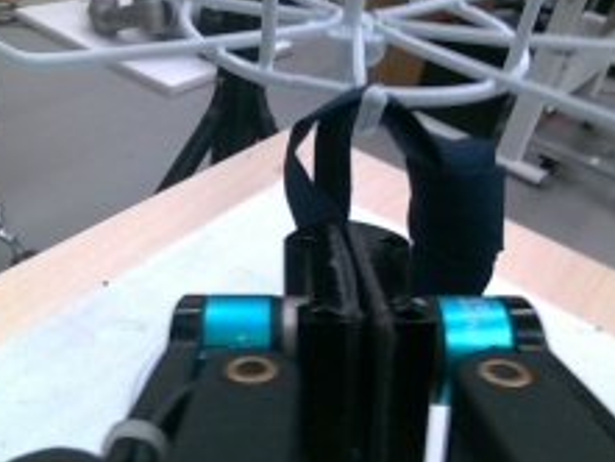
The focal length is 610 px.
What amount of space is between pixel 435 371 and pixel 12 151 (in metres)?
1.750

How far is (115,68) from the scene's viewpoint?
211.3cm

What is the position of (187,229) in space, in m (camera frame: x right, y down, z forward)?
(-0.089, -0.001, 0.446)

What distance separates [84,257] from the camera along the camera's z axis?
40.5 centimetres

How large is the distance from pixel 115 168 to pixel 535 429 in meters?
1.671

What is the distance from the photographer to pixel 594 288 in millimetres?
466

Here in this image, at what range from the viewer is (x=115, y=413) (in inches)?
11.43

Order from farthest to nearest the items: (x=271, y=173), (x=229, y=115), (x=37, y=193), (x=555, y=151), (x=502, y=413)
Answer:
1. (x=555, y=151)
2. (x=37, y=193)
3. (x=229, y=115)
4. (x=271, y=173)
5. (x=502, y=413)

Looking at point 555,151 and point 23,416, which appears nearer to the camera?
point 23,416

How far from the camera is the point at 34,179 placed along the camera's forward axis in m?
1.530

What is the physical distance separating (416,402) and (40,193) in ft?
5.130

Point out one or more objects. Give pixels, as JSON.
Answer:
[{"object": "strap", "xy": [446, 198]}]

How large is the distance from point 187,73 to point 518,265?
1.811 metres

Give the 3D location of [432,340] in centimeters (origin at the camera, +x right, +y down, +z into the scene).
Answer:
(1.7, 1.5, 8.3)

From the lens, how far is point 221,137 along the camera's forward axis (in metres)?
1.322

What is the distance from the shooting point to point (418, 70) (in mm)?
2040

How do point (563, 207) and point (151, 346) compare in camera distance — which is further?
point (563, 207)

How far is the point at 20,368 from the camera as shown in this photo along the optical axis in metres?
0.301
